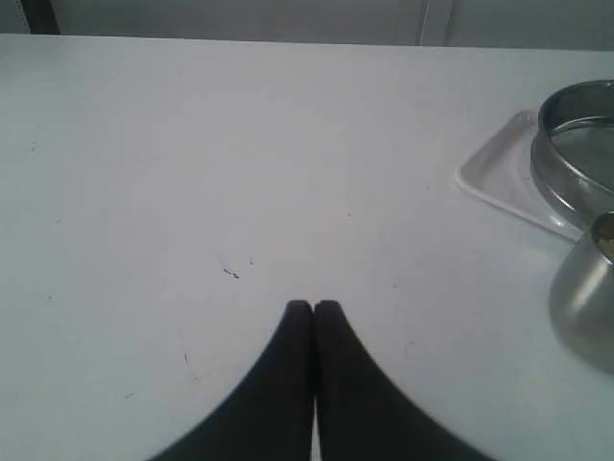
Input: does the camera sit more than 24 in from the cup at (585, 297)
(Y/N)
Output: N.
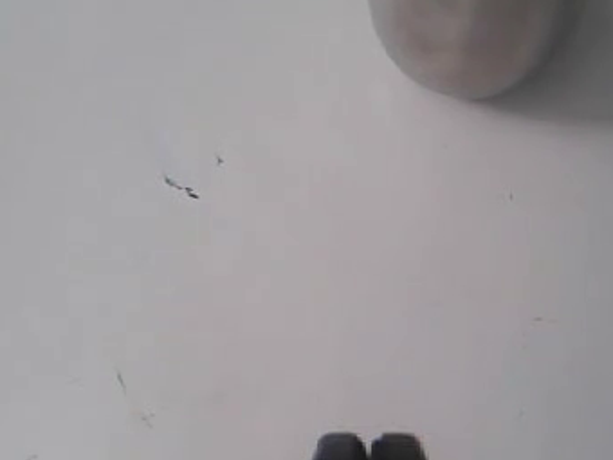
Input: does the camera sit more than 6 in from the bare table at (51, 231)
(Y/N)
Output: Y.
